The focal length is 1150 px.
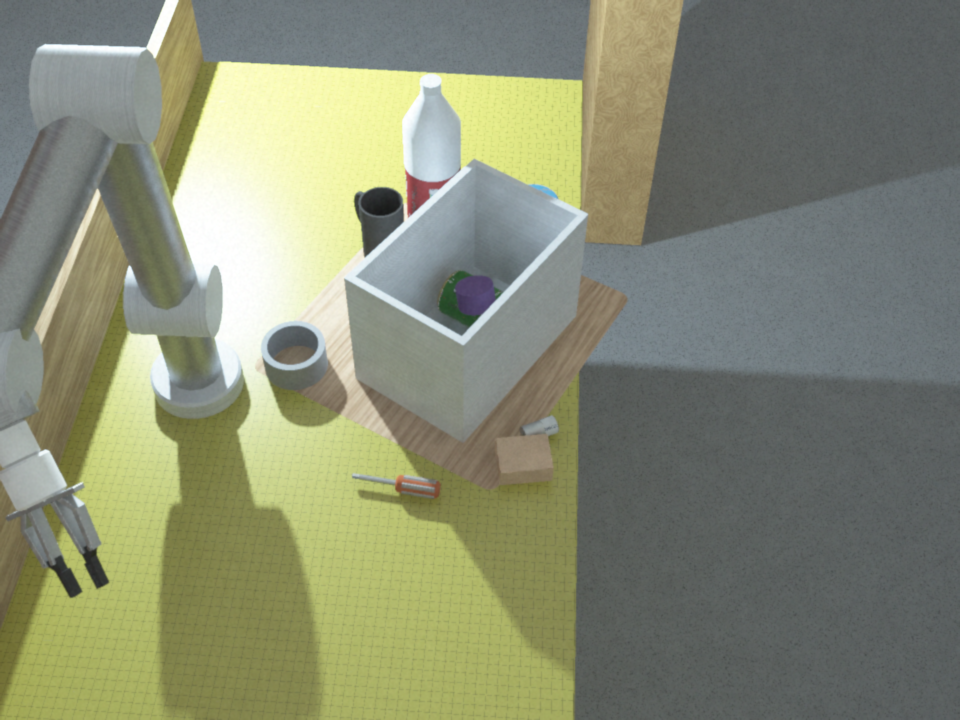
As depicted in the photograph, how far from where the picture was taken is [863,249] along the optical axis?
3.126m

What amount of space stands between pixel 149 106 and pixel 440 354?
495 millimetres

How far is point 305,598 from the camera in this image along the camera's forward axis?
4.884ft

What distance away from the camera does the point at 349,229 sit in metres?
1.915

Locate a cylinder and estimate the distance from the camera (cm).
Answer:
(475, 294), 166.2 cm

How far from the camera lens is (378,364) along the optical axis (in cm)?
164.6

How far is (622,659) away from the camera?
237.0 cm

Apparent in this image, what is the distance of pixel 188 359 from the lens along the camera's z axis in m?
1.602

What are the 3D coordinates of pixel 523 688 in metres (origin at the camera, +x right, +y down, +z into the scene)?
(0.054, 0.406, 1.416)

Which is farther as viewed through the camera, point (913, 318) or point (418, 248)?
point (913, 318)

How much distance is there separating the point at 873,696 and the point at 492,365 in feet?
4.152

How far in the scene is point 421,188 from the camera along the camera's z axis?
1778mm

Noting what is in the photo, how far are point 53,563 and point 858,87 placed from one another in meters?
3.029

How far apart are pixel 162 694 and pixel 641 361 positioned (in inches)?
67.46

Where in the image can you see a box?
[524,459]

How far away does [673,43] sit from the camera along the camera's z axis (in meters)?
2.613

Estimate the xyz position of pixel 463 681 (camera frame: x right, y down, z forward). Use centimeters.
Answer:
(-2.0, 39.8, 142.1)

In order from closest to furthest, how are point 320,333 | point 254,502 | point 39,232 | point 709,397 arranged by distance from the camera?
point 39,232 → point 254,502 → point 320,333 → point 709,397

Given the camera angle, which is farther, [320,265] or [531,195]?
[320,265]
